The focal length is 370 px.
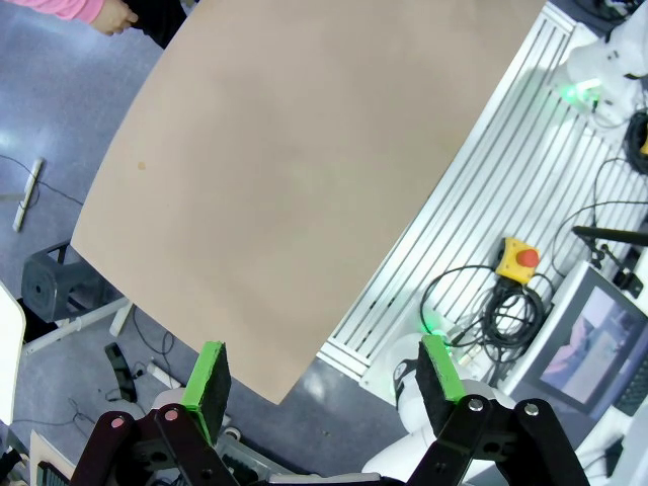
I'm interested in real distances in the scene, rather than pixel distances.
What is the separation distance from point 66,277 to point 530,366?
1713 mm

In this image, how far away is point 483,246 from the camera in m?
0.750

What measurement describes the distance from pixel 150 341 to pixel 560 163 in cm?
185.0

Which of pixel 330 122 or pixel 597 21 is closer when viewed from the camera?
pixel 330 122

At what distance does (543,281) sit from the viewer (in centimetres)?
74.2

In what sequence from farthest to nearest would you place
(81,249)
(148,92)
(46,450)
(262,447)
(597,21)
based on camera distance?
(262,447), (597,21), (46,450), (81,249), (148,92)

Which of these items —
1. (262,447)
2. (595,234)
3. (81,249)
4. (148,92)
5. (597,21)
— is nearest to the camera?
(595,234)

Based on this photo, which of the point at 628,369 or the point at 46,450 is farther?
the point at 46,450

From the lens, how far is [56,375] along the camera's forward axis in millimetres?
1847

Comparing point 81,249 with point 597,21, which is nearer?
point 81,249

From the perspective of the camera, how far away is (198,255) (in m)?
0.677

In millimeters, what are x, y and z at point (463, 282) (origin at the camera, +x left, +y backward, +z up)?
(-306, -765, -73)

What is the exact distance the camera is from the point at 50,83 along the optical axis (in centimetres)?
159.8

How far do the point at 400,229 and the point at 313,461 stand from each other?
159.3 cm

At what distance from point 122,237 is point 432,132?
2.116ft

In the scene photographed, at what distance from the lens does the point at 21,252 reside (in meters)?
1.764

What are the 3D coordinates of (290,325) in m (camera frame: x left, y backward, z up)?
(0.062, -0.675, -0.141)

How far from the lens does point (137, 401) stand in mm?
1751

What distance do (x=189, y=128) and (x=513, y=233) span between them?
2.330ft

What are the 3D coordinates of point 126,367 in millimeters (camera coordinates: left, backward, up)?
(1058, -1711, -629)

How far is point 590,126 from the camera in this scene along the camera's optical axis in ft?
2.224

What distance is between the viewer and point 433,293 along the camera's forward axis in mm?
774

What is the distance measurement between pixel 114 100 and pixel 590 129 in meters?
1.975
